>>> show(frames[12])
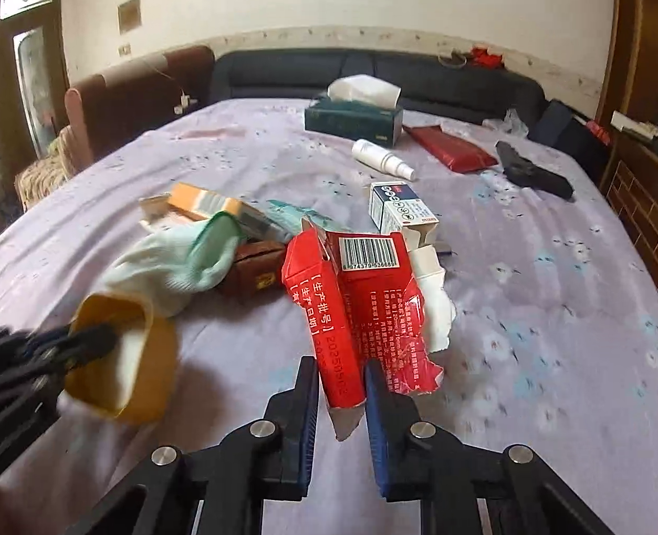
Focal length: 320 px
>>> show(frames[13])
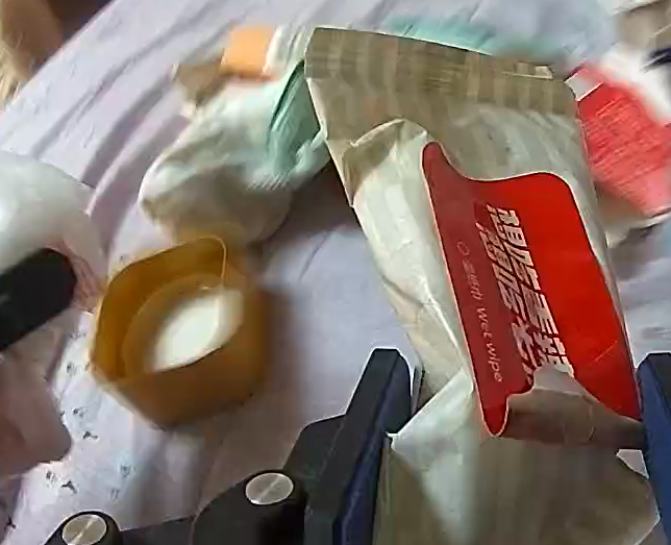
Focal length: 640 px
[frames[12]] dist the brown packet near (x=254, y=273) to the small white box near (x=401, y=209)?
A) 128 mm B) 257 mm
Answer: A
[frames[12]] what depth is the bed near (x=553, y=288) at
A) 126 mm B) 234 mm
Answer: B
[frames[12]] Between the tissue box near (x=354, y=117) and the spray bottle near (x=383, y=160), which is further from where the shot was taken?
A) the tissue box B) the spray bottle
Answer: A
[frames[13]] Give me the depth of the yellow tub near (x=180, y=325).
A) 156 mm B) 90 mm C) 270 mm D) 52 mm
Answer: C
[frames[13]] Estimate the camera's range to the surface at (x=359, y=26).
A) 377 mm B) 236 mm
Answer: A
